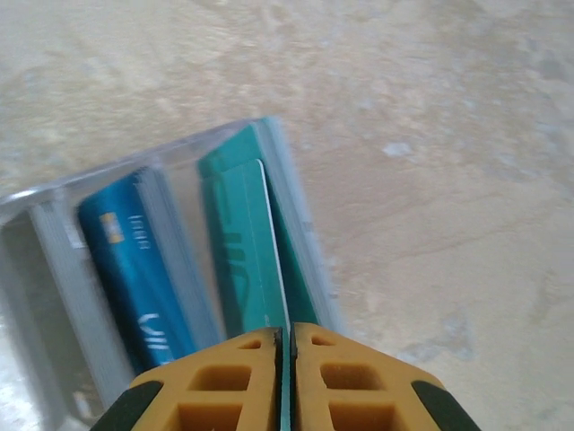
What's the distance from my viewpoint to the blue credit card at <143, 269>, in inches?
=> 4.5in
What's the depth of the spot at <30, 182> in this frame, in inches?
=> 6.2in
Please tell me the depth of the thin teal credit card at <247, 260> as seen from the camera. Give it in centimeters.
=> 10.9cm
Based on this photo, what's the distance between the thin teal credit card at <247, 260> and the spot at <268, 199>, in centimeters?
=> 2.3cm
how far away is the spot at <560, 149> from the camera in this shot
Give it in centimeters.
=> 21.5cm
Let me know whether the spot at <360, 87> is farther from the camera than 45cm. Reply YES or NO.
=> NO
